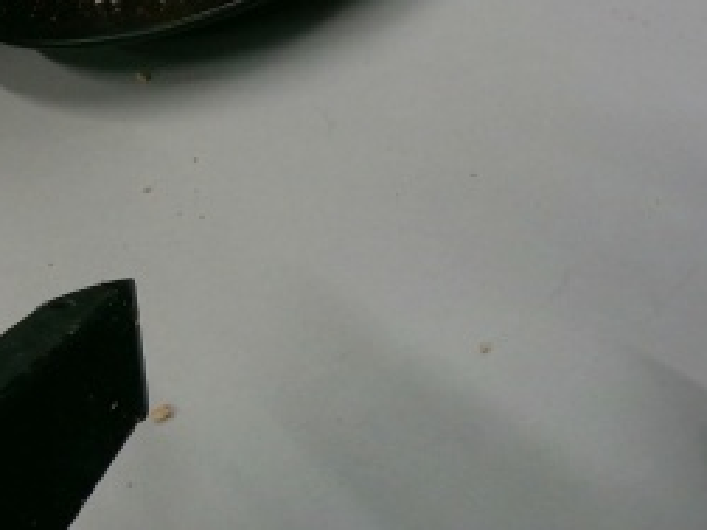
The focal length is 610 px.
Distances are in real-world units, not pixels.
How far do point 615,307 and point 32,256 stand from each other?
14.8 centimetres

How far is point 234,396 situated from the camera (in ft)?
0.430

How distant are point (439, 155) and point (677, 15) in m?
0.080

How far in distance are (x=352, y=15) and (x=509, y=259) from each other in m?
0.108

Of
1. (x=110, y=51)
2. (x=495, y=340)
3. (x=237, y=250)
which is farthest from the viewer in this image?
(x=110, y=51)

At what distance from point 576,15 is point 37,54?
0.625ft

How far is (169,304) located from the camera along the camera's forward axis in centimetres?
14.9

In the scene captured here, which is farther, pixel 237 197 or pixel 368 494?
pixel 237 197

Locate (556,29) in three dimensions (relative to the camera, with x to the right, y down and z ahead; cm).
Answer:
(5.9, -6.8, 17.0)

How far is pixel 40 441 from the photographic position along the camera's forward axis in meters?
0.067

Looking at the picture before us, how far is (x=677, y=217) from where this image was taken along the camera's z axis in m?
0.129

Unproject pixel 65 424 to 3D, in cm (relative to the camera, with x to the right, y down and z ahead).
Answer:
(-3.3, 1.8, 7.2)

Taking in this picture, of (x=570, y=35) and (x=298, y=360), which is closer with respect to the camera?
(x=298, y=360)

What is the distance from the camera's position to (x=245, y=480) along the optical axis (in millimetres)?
121

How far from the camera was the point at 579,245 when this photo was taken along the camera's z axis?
0.131 metres

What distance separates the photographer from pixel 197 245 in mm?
157

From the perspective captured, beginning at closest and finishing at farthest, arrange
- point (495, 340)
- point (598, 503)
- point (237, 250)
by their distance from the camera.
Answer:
point (598, 503), point (495, 340), point (237, 250)

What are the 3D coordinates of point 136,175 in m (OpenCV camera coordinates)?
(-0.062, -0.026, 0.177)

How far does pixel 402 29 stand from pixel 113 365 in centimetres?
14.4

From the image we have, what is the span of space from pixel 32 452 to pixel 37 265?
114mm

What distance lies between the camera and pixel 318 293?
140mm

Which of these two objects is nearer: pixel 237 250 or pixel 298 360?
pixel 298 360

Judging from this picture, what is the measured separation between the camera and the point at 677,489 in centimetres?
10.1
